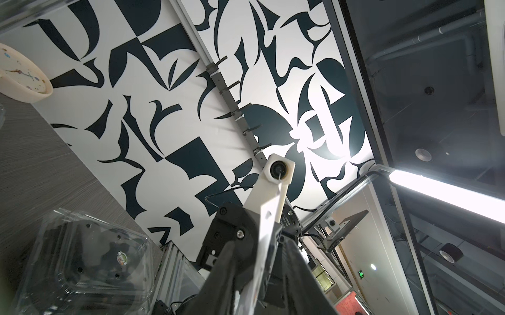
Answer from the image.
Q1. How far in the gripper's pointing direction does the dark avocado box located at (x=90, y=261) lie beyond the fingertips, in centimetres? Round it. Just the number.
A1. 11

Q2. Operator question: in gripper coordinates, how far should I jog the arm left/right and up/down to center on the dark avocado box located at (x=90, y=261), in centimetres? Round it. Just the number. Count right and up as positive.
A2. (-27, -18)

